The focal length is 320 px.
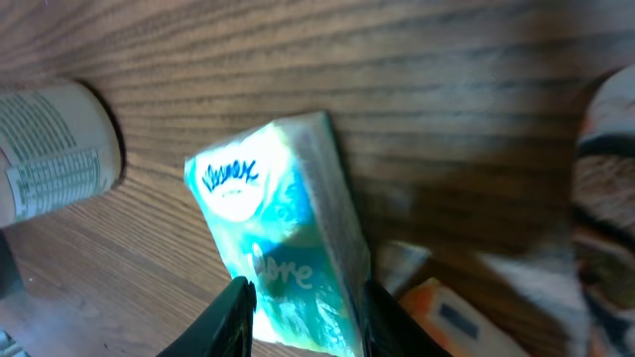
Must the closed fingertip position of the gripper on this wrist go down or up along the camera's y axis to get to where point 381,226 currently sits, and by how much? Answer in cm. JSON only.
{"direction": "up", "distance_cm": 1.8}

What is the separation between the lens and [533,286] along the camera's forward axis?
9.1cm

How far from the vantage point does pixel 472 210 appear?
0.306 feet

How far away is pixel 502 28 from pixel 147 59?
0.459 feet

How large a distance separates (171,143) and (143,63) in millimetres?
38

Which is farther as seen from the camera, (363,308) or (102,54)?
(102,54)

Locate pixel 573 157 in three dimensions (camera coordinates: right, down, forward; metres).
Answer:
(0.063, -0.005, 0.077)

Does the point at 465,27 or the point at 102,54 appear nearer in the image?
the point at 465,27

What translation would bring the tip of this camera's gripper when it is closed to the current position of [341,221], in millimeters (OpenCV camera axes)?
(8, -22, 1)

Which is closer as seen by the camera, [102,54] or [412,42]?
[412,42]

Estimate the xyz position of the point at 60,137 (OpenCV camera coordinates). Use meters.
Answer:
(-0.119, -0.019, 0.149)

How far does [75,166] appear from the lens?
15.6 cm

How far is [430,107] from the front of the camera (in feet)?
0.297

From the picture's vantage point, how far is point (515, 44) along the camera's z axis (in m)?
0.076

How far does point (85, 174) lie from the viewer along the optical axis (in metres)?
0.162

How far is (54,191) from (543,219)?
0.198 metres

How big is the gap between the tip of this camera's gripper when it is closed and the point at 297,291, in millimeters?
5

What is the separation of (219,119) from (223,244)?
54 mm

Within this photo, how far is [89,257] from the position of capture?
0.257 meters

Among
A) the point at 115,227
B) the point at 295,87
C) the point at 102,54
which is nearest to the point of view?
the point at 295,87

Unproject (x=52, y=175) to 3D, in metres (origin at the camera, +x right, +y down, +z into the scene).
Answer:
(-0.122, -0.001, 0.148)

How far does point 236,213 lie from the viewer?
0.098 metres

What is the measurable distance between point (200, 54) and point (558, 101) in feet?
0.392

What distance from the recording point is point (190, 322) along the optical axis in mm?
205

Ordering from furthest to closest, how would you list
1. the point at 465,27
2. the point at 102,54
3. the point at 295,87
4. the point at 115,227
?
the point at 115,227, the point at 102,54, the point at 295,87, the point at 465,27

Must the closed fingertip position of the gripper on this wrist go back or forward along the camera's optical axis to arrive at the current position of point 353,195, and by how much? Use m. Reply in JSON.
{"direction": "forward", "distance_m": 0.018}

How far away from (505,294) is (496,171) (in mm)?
39
